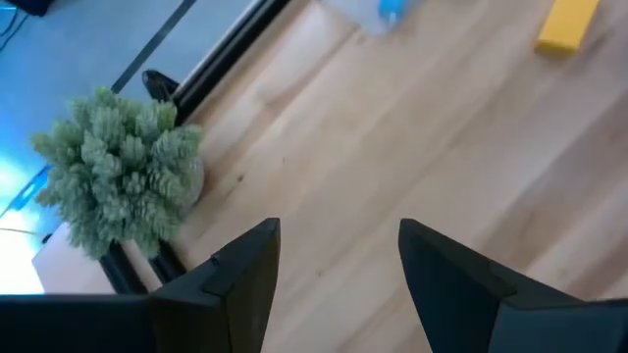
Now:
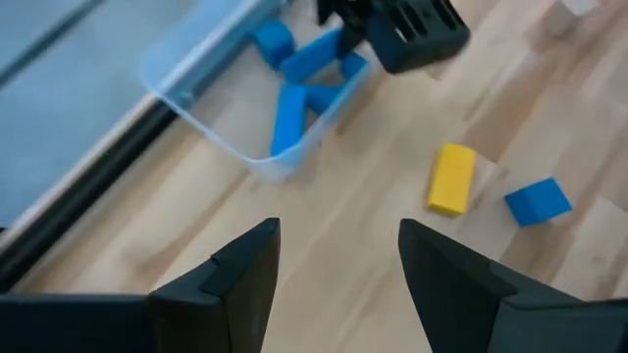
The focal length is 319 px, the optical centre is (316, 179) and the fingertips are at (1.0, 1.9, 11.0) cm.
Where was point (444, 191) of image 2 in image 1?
[557, 26]
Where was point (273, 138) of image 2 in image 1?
out of view
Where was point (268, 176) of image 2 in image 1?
[374, 29]
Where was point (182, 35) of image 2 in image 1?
out of view
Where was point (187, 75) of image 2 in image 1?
out of view
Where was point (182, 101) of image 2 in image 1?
out of view
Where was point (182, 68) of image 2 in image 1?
out of view
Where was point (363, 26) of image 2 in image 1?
out of view
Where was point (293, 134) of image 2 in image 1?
out of view
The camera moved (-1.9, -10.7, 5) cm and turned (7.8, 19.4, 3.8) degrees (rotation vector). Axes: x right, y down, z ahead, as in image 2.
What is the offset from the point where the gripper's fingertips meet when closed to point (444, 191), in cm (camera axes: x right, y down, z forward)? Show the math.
Match in image 1: (557, 26)
Lens distortion: small
With the camera's turn undone = (557, 26) rotated by (-7.8, -19.4, -3.8) degrees = (404, 86)
Parallax in y = 86 - 191 = -105 px
Pixels from centre = 86 - 179 = -93 px
Depth = (focal length · move down - pixels from centre · move ahead) / parallax = (319 · (-10.7) - (-93) · 5) / (-105) = (-3413.3 - (-465)) / (-105) = -2948.3 / (-105) = 28.1 cm
Right of the camera = (x - centre x) · depth / focal length = (444 - 316) · 28.1 / 319 = 11.3 cm
Down from the camera = (y - centre y) · depth / focal length = (191 - 179) · 28.1 / 319 = 1.1 cm
From the fingertips = (right, down, depth) - fingertips = (11.3, 1.1, 28.1) - (1.0, 1.9, 11.0) = (10.3, -0.8, 17.1) cm
Between the fingers? no
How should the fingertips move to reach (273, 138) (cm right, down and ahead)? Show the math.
Match in image 1: out of view, so can't triangulate
Estimated depth ≈ 28.7 cm
Right of the camera = (x - centre x) · depth / focal length = (273 - 316) · 28.7 / 319 = -3.9 cm
Down from the camera = (y - centre y) · depth / focal length = (138 - 179) · 28.7 / 319 = -3.7 cm
From the fingertips = (right, down, depth) - fingertips = (-3.9, -3.7, 28.7) - (1.0, 1.9, 11.0) = (-4.9, -5.6, 17.7) cm
Between the fingers? no
